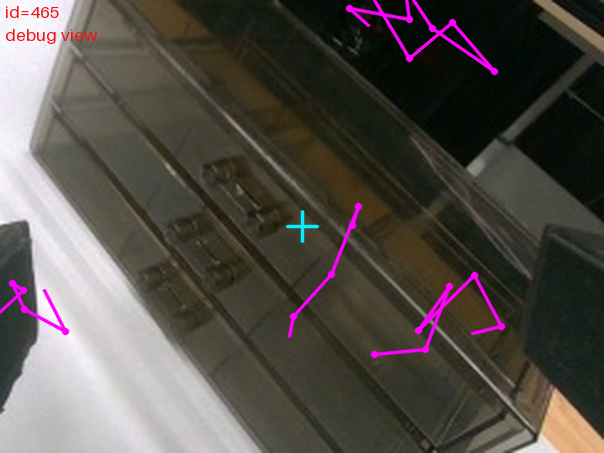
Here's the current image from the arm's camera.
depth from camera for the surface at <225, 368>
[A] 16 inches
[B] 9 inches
B
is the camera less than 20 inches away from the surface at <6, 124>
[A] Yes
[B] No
A
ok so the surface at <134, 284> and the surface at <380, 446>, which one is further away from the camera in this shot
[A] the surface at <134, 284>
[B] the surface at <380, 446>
A
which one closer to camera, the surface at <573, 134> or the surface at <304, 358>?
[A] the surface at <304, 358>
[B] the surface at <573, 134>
A
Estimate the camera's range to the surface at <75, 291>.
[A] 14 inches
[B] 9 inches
B
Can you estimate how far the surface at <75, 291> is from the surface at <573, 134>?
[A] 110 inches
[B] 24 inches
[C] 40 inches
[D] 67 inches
D
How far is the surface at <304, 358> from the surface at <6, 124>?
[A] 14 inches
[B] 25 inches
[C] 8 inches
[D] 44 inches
C
